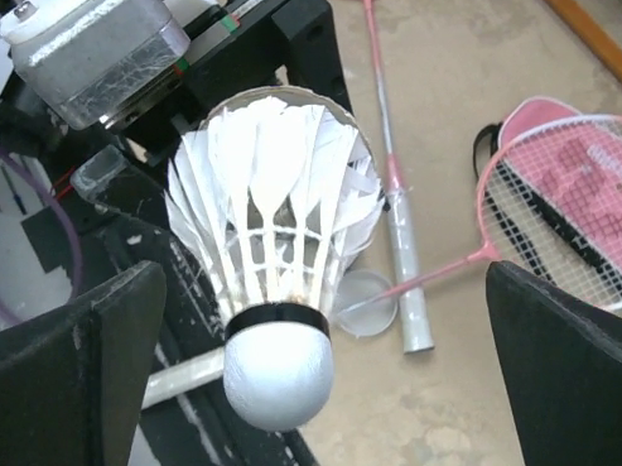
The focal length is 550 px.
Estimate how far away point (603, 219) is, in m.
0.551
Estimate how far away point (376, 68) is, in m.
0.631
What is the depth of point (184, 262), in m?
0.568
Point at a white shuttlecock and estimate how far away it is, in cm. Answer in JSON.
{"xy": [274, 179], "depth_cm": 14.4}
